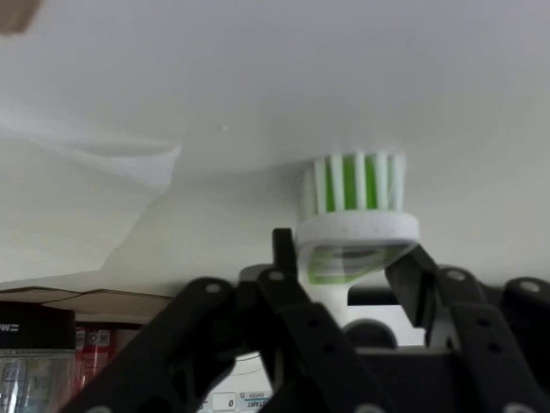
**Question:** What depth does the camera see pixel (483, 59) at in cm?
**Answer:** 9.5 cm

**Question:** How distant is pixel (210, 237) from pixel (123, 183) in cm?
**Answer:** 7.9 cm

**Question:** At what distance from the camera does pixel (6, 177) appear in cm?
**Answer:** 13.6 cm

